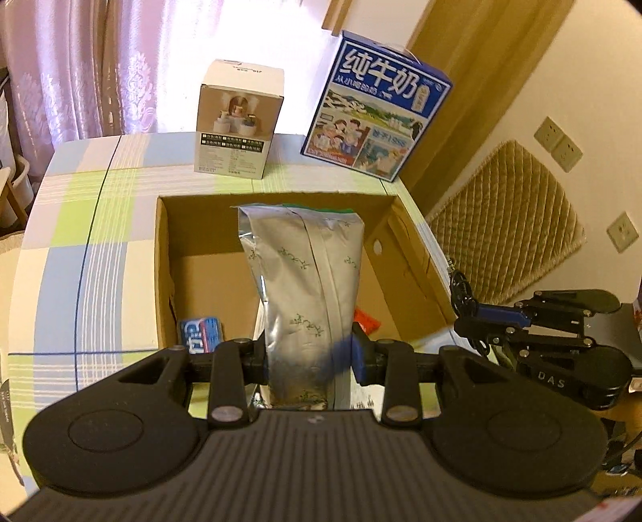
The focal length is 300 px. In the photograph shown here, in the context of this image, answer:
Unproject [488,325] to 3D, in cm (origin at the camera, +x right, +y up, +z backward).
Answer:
(13.2, -5.5, -19.8)

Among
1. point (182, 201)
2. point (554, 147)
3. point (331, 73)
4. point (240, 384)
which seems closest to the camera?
point (240, 384)

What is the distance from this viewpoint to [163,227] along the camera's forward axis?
11.39 inches

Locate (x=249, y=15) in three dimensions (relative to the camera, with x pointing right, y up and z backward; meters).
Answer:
(-0.287, 1.008, -0.936)

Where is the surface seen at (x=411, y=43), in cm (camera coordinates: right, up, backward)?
(21.0, 46.8, -51.8)

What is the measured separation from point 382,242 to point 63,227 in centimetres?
53.3

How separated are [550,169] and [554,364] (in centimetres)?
84.8

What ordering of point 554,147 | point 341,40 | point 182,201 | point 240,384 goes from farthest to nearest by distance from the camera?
point 554,147, point 341,40, point 182,201, point 240,384

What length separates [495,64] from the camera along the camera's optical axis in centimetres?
60.5

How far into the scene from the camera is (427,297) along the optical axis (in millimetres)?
393

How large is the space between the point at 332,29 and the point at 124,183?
76.6 cm

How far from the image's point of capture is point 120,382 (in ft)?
0.198

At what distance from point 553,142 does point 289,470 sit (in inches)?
40.08

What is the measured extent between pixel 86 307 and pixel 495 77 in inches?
42.56

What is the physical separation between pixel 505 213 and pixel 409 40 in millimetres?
592

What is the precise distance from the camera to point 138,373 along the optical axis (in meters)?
0.072

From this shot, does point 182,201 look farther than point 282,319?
Yes

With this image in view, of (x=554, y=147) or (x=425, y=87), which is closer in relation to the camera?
(x=425, y=87)

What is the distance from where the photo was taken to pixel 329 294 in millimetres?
124

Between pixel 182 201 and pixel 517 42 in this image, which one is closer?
pixel 182 201

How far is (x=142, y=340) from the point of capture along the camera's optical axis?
0.323m

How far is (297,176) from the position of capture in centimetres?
58.3

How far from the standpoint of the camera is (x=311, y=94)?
3.138 feet
